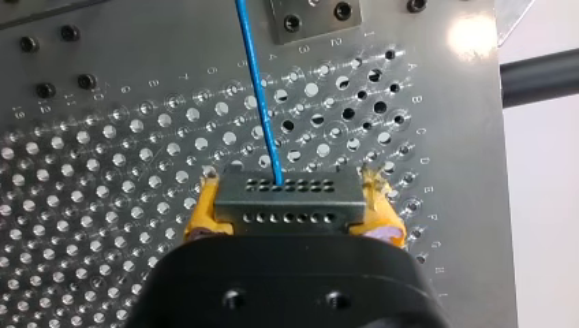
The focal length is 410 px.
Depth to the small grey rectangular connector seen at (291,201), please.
approximately 117 mm
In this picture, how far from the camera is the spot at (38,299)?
approximately 328 mm
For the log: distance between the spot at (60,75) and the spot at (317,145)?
approximately 177 mm
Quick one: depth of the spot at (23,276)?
approximately 323 mm
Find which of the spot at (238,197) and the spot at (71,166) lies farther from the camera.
the spot at (71,166)
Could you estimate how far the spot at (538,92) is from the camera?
approximately 276 mm
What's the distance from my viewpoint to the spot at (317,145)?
approximately 271 mm
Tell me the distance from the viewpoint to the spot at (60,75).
approximately 273 mm
